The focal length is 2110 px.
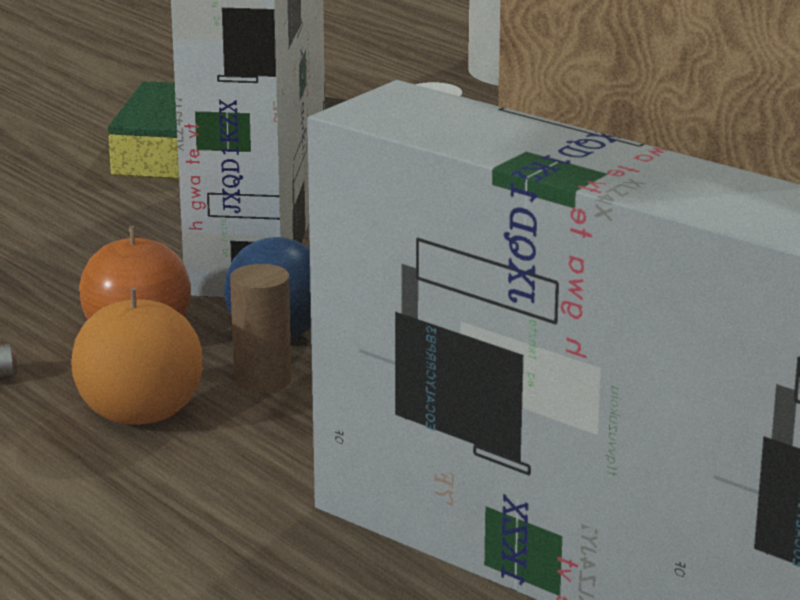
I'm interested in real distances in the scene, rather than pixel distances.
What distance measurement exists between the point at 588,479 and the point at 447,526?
8.9 cm

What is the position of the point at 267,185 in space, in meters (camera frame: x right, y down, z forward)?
(-0.074, -0.064, 1.174)

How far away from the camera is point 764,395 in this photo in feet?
2.654

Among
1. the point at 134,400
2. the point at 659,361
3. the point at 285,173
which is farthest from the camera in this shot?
the point at 285,173

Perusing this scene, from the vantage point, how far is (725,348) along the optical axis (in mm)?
813

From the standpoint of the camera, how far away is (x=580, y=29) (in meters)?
0.989

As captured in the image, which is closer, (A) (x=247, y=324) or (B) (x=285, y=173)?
(A) (x=247, y=324)

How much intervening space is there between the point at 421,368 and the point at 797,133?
0.192 meters

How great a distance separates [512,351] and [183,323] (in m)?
0.234

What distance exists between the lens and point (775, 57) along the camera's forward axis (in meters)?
0.911

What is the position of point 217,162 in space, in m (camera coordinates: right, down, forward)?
(-0.101, -0.076, 1.171)

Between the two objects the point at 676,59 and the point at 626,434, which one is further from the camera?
the point at 676,59

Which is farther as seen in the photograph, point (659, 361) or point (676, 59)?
point (676, 59)

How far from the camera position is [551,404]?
2.883 feet

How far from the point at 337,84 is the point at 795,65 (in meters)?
0.675

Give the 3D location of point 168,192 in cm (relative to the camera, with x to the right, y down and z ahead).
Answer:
(-14.8, -6.9, 135.2)

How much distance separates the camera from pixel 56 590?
0.930 m

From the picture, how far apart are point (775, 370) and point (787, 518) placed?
0.062 m

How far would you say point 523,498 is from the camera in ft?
2.976

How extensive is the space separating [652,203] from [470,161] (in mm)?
83

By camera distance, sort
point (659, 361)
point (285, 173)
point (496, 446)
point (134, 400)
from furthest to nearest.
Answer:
point (285, 173)
point (134, 400)
point (496, 446)
point (659, 361)

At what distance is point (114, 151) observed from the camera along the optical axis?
1.368 meters

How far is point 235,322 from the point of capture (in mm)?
1091
